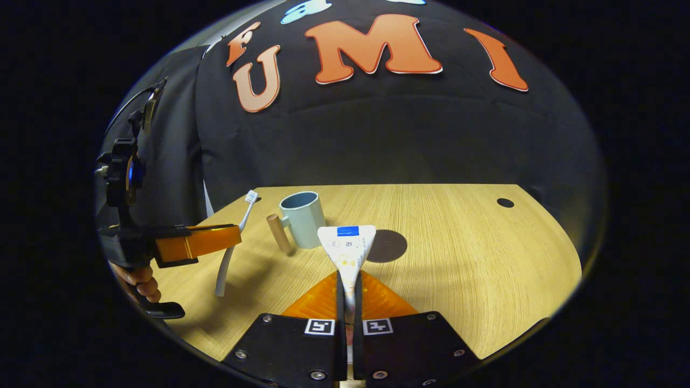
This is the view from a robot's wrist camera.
Looking through the camera, the point at (358, 278) is about 5 in away.
Looking through the camera, the point at (355, 230) is about 6 in away.
Looking through the camera, the point at (476, 246) is about 9 in away.
Looking through the camera, the point at (432, 271) is about 8 in away.
Looking through the camera, the point at (472, 205) is about 13 in away.
Looking through the camera, the point at (360, 260) is about 5 in away.
The camera is separated from the point at (358, 272) by 5 in.
